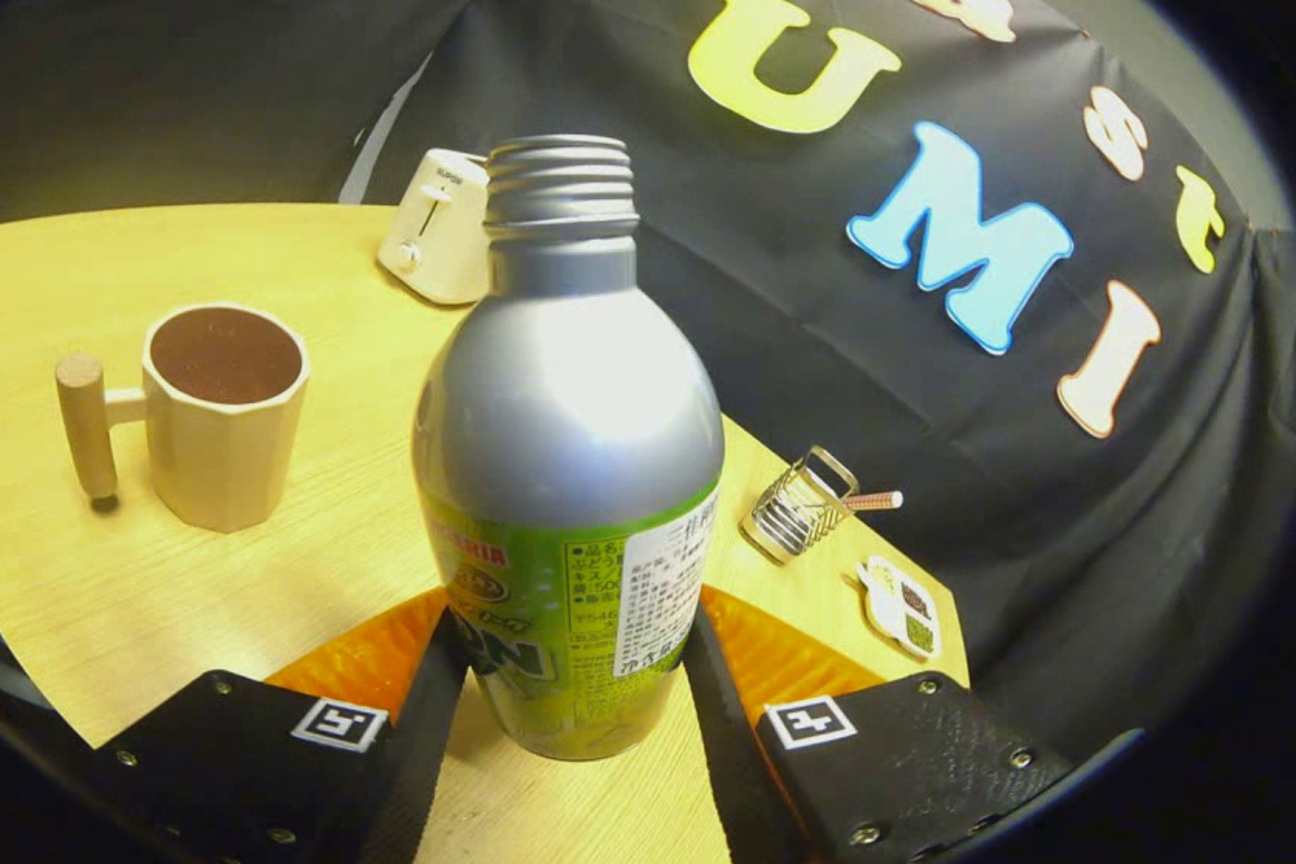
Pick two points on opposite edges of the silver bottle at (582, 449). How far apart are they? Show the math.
Physical size ≈ 5.6 cm
Edge pixels: (414, 420), (721, 473)
Apparent size = √((721 − 414)² + (473 − 420)²) = 312 px
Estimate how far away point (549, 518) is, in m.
0.077
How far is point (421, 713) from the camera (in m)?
0.079
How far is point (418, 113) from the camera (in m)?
0.870
